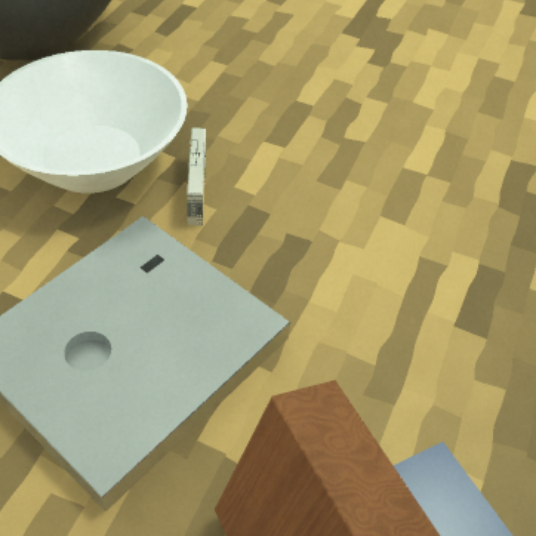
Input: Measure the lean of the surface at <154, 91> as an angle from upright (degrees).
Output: approximately 34 degrees
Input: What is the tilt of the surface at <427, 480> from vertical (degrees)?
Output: approximately 90 degrees
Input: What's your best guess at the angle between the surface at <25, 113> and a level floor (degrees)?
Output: approximately 54 degrees
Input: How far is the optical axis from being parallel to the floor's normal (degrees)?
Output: approximately 41 degrees
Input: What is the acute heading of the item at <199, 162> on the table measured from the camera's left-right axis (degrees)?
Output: approximately 88 degrees
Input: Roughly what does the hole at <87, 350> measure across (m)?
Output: approximately 0.024 m
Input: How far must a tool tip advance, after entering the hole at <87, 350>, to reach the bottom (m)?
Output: approximately 0.008 m
